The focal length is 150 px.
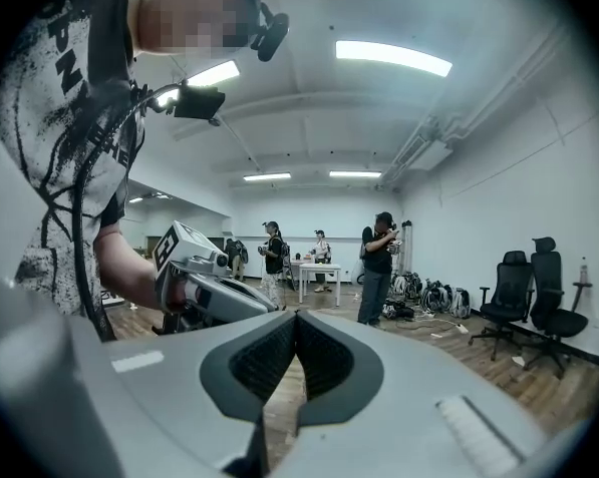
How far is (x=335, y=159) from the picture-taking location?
3.503m

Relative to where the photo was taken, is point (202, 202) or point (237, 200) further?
point (237, 200)

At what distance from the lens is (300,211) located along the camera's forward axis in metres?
4.880

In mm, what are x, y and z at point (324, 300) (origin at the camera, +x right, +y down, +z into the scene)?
(544, 1327, 3134)

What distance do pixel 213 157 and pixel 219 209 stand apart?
160.3 cm

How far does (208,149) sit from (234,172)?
1.013 meters

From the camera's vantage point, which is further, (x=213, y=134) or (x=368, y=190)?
(x=368, y=190)

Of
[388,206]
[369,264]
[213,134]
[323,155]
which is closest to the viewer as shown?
[369,264]

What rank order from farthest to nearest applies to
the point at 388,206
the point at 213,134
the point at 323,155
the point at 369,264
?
the point at 388,206, the point at 323,155, the point at 213,134, the point at 369,264

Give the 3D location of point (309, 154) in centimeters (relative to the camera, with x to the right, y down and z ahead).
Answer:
(25.1, -208.4, 346.1)

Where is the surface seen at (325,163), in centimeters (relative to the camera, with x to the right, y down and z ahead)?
(66.6, -191.4, 359.8)

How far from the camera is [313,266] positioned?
9.600ft

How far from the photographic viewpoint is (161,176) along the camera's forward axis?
7.507 feet

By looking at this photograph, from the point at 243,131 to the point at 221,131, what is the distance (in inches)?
19.12

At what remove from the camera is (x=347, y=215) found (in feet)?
15.267

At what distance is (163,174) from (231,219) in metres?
2.851

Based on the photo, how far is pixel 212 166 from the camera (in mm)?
3878

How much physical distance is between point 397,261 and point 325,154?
3.785 meters

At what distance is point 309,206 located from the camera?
15.868ft

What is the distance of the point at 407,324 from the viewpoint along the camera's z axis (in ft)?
5.871

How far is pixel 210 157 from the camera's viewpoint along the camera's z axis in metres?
3.481

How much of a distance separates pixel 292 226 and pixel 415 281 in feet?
12.415
